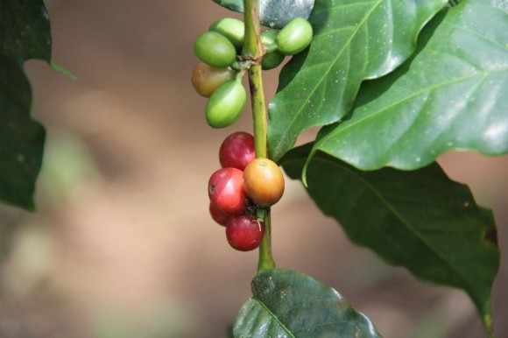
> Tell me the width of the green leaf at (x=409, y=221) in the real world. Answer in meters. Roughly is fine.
0.04
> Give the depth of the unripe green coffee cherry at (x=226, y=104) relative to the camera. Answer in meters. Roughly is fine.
0.29
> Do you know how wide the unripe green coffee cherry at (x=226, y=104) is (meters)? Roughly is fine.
0.01
